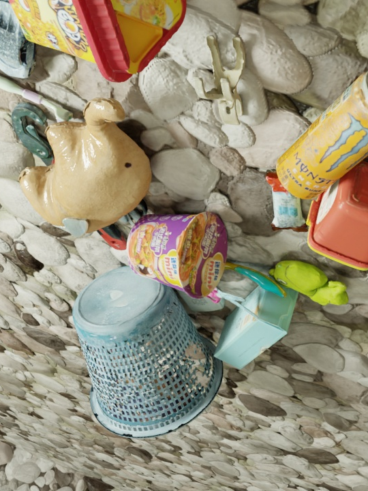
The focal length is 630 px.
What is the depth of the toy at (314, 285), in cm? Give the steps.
Opposite edges: (275, 264), (348, 301)
Real size ~ 10.7 cm
Size in the image = sqrt((348 - 275)**2 + (301 - 264)**2) = 82 px
Depth = focal length * real size / size in the image = 630 * 10.7 / 82 = 82.2 cm
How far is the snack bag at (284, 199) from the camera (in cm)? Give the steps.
Opposite edges: (274, 171), (281, 229)
Real size ~ 6.7 cm
Size in the image = sqrt((281 - 274)**2 + (229 - 171)**2) = 58 px
Depth = focal length * real size / size in the image = 630 * 6.7 / 58 = 72.8 cm
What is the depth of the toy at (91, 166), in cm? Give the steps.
Opposite edges: (19, 176), (152, 175)
Real size ~ 15.7 cm
Size in the image = sqrt((152 - 19)**2 + (176 - 175)**2) = 133 px
Depth = focal length * real size / size in the image = 630 * 15.7 / 133 = 74.4 cm
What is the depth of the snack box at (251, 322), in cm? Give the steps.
Opposite edges: (219, 359), (294, 290)
Real size ~ 14.9 cm
Size in the image = sqrt((294 - 219)**2 + (359 - 290)**2) = 102 px
Depth = focal length * real size / size in the image = 630 * 14.9 / 102 = 92.0 cm
